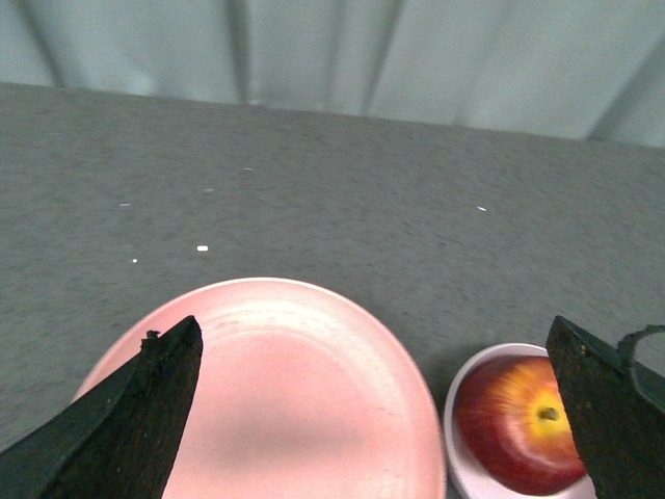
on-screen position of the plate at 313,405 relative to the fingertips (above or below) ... below
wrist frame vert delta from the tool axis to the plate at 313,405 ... 16 centimetres down
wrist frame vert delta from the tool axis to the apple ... 13 centimetres down
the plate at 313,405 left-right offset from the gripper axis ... 2 centimetres to the left
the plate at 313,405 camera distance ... 28 centimetres
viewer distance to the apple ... 23 centimetres
